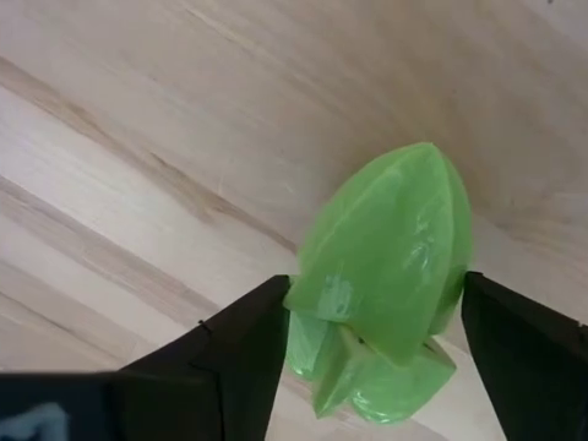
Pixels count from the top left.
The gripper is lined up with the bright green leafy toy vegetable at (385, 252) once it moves 2 millimetres to the right and 15 millimetres up.
